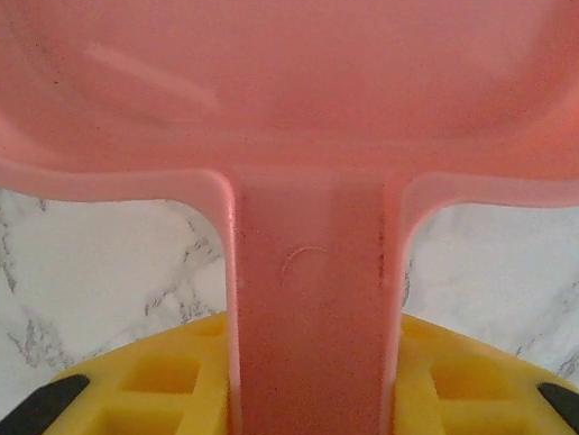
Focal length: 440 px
I'd like the distance from the camera to the spot at pixel <486, 33>. Use inches. Leave out the unit. 3.4
I'd like the distance from the camera to the marbled table at <75, 266>. Use inches. Leave out the unit. 4.9
I'd like the distance from the camera to the spot at pixel <375, 355>. Use inches. Leave out the unit. 2.7
I'd like the distance from the camera to the pink dustpan at <311, 53>. Use inches. Leave out the unit. 3.5
I'd like the distance from the camera to the spot at pixel <355, 396>. Use inches. Leave out the unit. 2.7
I'd like the distance from the camera to the spot at pixel <167, 256>. Use inches. Leave out the unit. 4.9
please estimate depth for the spot at pixel <496, 38>
Use inches. Leave out the unit. 3.4
